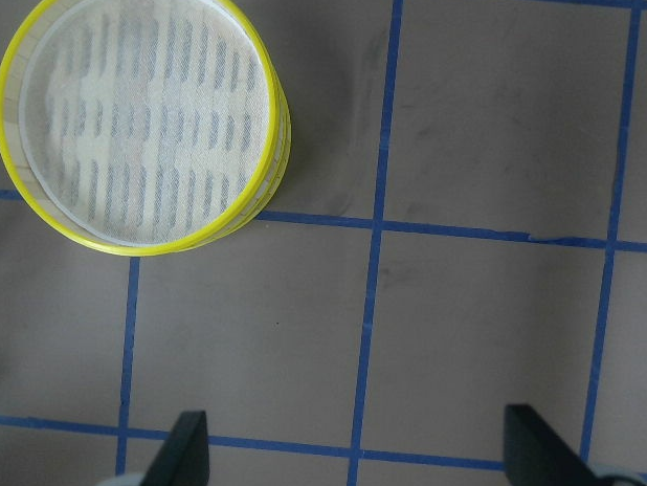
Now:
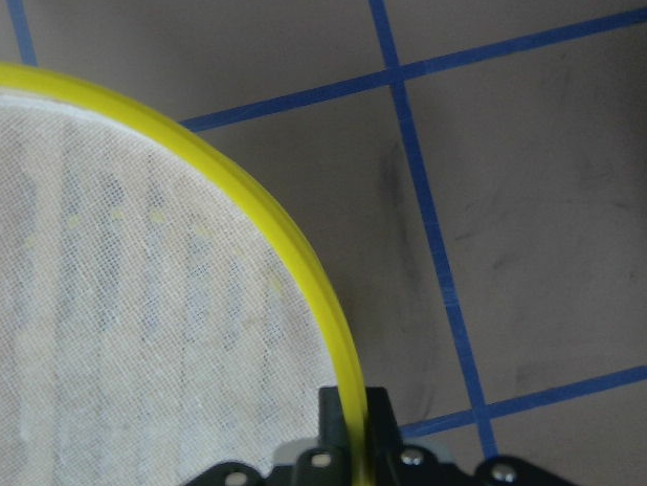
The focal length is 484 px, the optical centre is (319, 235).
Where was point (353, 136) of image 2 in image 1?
[358, 15]
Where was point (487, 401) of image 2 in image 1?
[384, 218]
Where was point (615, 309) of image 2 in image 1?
[487, 187]
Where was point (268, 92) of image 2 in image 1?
out of view
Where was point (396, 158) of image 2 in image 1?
[381, 40]
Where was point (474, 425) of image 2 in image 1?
[370, 230]
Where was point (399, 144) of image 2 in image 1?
[386, 31]
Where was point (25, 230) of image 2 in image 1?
out of view
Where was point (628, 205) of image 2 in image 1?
[521, 123]
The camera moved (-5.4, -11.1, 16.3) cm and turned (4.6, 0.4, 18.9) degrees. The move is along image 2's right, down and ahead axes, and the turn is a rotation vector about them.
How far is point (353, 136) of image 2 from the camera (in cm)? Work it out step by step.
In image 1: (358, 15)
Lens distortion: small
With the camera's turn undone = (358, 15) rotated by (-4.6, -0.4, -18.9) degrees = (289, 60)
Parallax in y = 60 − 136 = -76 px
Pixels from centre = 60 − 235 = -175 px
Depth = (focal length × move down − pixels from centre × move ahead) / parallax = (484 × (-11.1) − (-175) × 16.3) / (-76) = (-5372.4 − (-2852.5)) / (-76) = -2519.9 / (-76) = 33.2 cm
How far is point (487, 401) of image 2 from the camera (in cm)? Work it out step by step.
In image 1: (384, 218)
Lens distortion: small
With the camera's turn undone = (384, 218) rotated by (-4.6, -0.4, -18.9) degrees = (378, 237)
Parallax in y = 237 − 401 = -164 px
Pixels from centre = 237 − 235 = 2 px
Depth = (focal length × move down − pixels from centre × move ahead) / parallax = (484 × (-11.1) − 2 × 16.3) / (-164) = (-5372.4 − 32.6) / (-164) = -5405 / (-164) = 33.0 cm
